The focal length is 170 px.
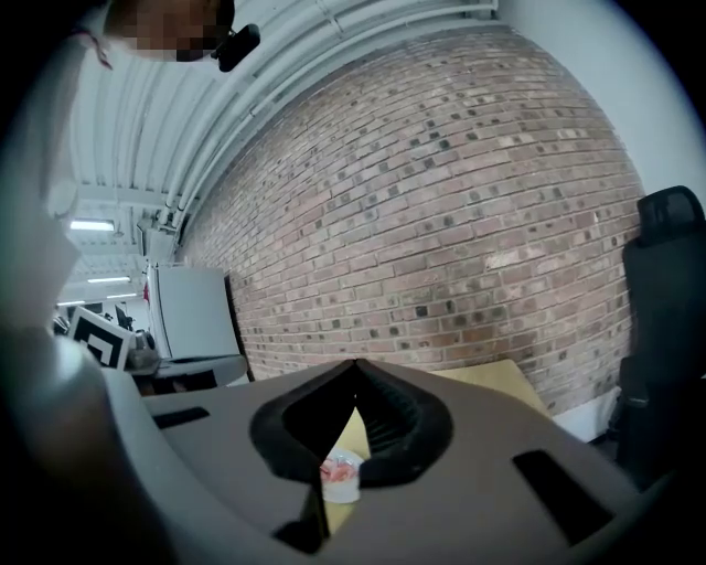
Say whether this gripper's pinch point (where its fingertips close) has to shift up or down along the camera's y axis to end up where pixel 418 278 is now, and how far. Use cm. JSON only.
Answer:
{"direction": "up", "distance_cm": 4.4}

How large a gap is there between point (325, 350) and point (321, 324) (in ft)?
0.435

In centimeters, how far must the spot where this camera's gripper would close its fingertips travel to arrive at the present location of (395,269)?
54.2

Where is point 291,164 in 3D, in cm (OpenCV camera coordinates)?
(-37.6, -65.1, 83.2)

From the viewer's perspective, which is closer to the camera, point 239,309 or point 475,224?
point 475,224

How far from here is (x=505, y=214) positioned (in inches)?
17.14

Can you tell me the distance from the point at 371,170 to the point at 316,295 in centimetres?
61.8

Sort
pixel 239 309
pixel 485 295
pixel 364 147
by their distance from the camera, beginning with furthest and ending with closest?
pixel 239 309 → pixel 364 147 → pixel 485 295

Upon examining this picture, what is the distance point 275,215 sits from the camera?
89.7cm

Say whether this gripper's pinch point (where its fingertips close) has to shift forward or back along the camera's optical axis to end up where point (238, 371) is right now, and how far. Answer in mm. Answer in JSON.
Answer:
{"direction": "forward", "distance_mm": 48}

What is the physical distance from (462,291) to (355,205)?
53.7cm

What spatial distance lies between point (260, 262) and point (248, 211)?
0.413m

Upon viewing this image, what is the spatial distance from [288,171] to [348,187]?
1.477 ft

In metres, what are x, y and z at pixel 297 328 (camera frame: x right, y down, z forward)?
(-0.320, 0.285, 0.855)

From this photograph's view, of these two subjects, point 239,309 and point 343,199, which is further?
point 239,309

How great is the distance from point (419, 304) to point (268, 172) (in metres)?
1.187

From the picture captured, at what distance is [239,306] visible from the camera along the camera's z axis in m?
1.125

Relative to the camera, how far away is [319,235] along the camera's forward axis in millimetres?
762

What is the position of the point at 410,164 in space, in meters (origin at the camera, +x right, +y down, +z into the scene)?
(0.216, -0.436, 0.564)

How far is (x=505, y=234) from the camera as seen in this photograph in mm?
442

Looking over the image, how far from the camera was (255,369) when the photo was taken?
1098mm

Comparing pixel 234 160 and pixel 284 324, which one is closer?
pixel 284 324

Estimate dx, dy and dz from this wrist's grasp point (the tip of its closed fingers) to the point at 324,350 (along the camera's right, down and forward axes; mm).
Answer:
(-148, 319, 675)

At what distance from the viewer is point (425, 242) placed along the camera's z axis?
1.858 feet

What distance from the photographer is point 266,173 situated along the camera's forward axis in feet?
3.075

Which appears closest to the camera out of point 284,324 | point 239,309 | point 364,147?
point 364,147

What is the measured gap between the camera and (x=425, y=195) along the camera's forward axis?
1.815 ft
